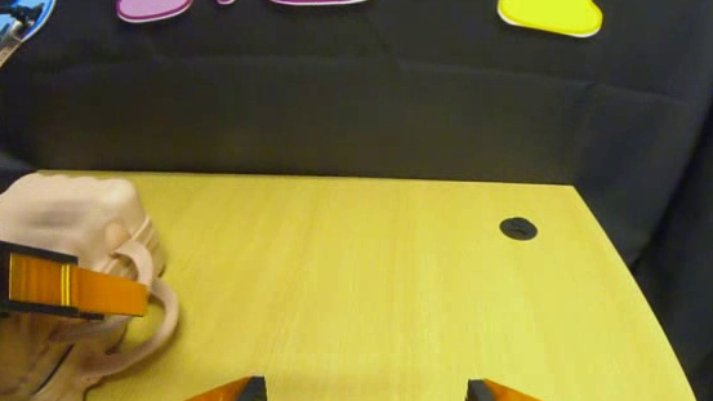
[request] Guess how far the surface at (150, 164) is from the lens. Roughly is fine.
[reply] approx. 66 centimeters
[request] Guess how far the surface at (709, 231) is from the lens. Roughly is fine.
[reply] approx. 53 centimeters
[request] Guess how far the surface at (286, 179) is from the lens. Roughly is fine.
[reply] approx. 69 centimeters
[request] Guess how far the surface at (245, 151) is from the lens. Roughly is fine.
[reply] approx. 63 centimeters
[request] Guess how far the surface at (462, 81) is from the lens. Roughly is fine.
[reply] approx. 54 centimeters
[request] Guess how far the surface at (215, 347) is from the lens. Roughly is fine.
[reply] approx. 39 centimeters
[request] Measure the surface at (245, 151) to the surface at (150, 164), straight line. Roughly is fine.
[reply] approx. 19 centimeters
